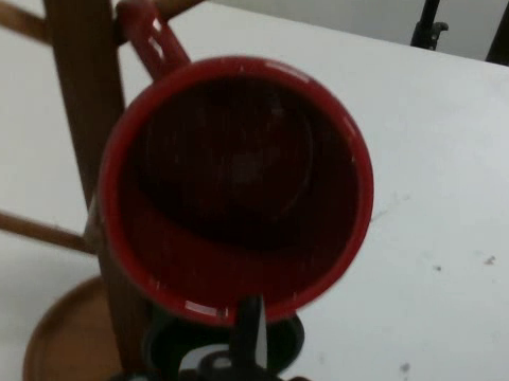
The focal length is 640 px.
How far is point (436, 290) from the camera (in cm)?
50.7
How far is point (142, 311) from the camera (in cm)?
36.2
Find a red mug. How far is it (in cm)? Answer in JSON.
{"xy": [237, 177], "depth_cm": 31.4}
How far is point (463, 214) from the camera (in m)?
0.564
